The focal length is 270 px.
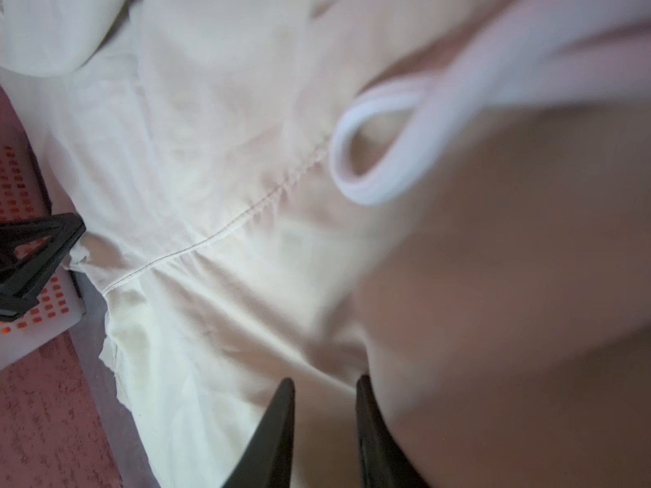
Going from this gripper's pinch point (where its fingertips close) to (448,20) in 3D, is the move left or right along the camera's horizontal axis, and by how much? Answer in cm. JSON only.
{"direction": "right", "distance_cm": 2.6}

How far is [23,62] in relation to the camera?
0.629 feet

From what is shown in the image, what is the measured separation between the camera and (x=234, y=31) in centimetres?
8.8

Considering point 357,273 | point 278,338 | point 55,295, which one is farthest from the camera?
point 55,295

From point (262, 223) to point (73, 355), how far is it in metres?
0.79

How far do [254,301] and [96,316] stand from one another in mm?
381

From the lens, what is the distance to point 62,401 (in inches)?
23.09

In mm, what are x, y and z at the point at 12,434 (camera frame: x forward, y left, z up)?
(528, 604, -343)

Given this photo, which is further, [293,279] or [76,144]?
[76,144]

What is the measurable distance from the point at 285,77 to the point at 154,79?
3.15 inches

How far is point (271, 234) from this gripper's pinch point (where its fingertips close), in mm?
55

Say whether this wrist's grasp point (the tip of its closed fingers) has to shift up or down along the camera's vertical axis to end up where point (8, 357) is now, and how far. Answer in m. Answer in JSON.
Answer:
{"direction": "down", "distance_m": 0.076}

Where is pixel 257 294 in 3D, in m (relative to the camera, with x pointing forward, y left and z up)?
(0.115, 0.028, -0.020)

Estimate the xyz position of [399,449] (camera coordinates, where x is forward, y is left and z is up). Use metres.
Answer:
(0.065, -0.017, -0.045)

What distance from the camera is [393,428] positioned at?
0.08m

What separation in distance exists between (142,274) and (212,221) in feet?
0.37

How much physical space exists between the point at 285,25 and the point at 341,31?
0.067 feet

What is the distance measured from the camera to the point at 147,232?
16.5 centimetres

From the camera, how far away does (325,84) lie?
2.81 inches

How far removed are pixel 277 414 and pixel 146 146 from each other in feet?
0.45

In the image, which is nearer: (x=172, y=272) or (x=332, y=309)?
(x=332, y=309)

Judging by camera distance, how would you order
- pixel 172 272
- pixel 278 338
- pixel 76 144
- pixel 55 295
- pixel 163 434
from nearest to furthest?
pixel 278 338
pixel 172 272
pixel 76 144
pixel 163 434
pixel 55 295

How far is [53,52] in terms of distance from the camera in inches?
6.57

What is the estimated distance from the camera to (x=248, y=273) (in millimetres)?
114

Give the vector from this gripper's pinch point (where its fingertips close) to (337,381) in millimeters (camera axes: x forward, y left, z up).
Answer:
(9, -7, 0)

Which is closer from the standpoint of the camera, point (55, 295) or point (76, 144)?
point (76, 144)

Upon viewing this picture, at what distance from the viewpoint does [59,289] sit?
0.37 metres
